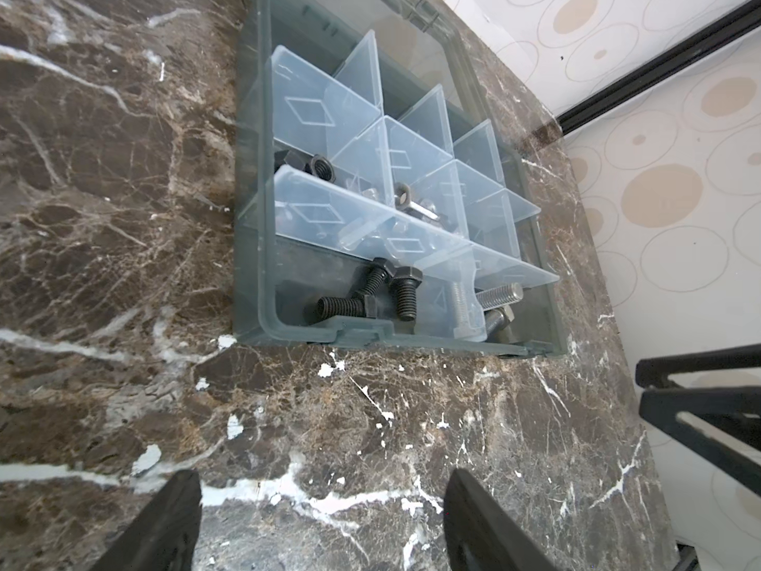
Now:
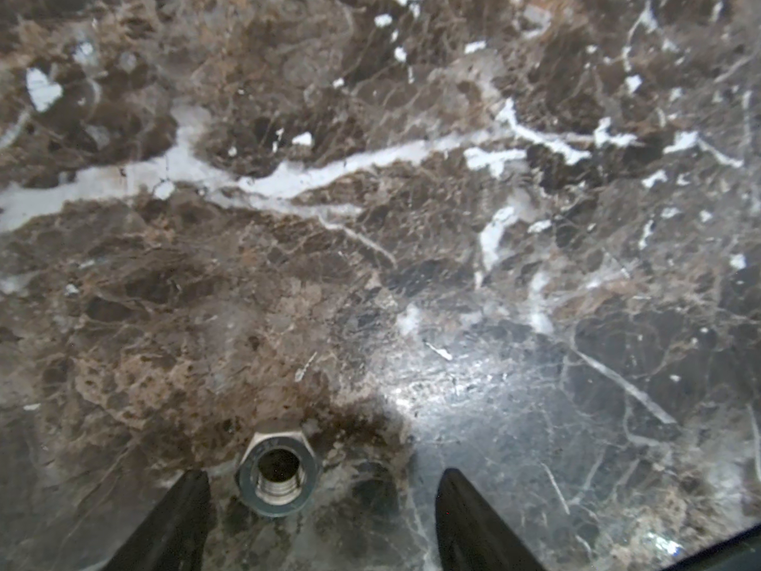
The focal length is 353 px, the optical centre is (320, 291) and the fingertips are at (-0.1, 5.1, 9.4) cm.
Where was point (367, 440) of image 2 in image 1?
out of view
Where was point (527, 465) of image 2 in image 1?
out of view
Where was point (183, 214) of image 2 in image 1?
[281, 516]
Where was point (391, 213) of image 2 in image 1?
[370, 530]
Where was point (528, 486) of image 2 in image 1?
out of view
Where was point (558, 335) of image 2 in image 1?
out of view
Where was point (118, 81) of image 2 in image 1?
[270, 430]
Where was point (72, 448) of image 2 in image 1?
out of view
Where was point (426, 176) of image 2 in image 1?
[386, 511]
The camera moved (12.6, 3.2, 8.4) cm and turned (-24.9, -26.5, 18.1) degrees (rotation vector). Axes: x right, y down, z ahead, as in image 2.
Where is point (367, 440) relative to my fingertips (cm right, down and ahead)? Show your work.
In image 1: out of view, so can't triangulate
Estimated depth ~ 10.8 cm
Right of the camera ~ 1.4 cm
Down from the camera ~ 4.2 cm
Offset = (right, down, depth) - fingertips = (1.4, 4.2, 10.8) - (-0.1, 5.1, 9.4) = (1.5, -0.9, 1.4) cm
Would the fingertips close on that exact spot? no
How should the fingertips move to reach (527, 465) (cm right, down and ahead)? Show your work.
In image 1: out of view, so can't triangulate
Estimated depth ~ 11.4 cm
Right of the camera ~ 6.7 cm
Down from the camera ~ 5.2 cm
Offset = (right, down, depth) - fingertips = (6.7, 5.2, 11.4) - (-0.1, 5.1, 9.4) = (6.8, 0.1, 2.0) cm
Would the fingertips close on that exact spot? no
